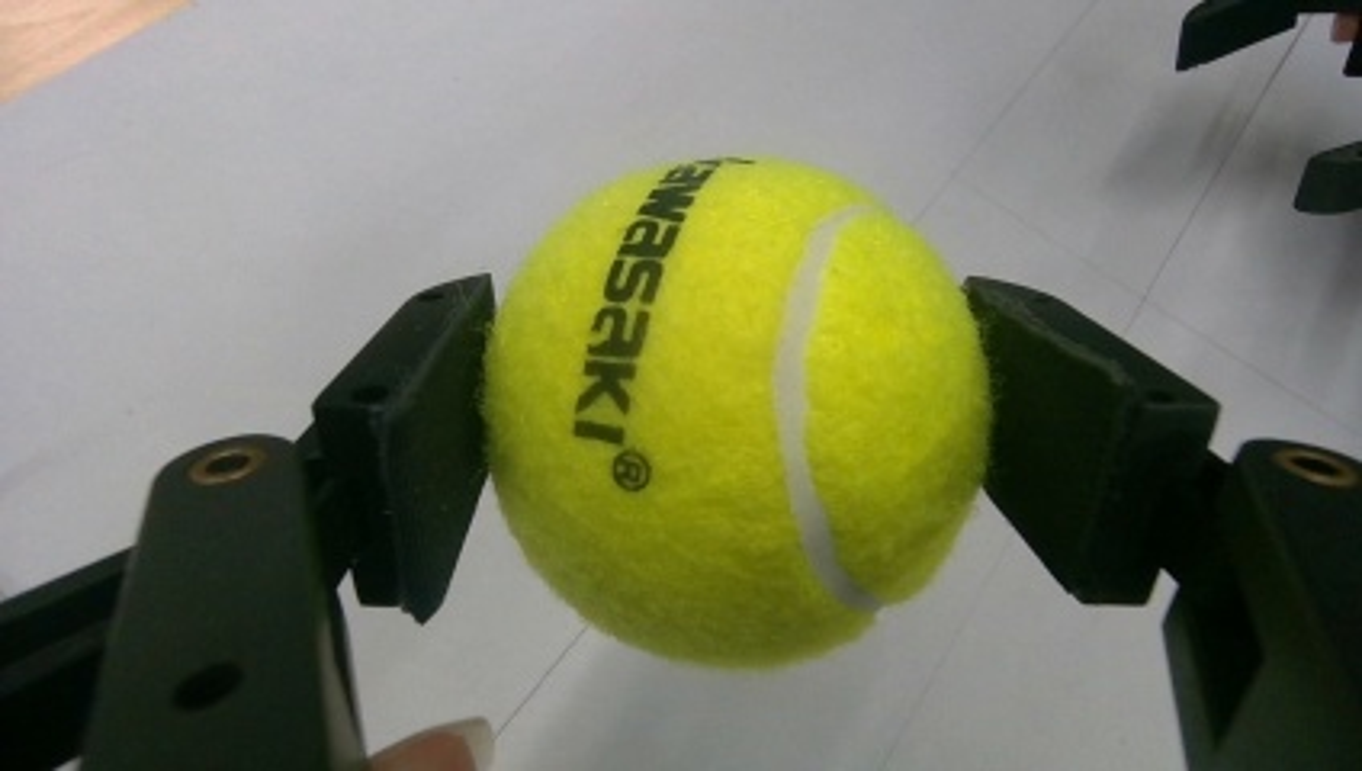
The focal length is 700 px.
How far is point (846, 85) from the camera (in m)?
0.322
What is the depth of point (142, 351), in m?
0.231
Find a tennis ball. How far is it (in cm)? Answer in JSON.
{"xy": [734, 409], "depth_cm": 7.6}
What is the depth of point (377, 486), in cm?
7.5
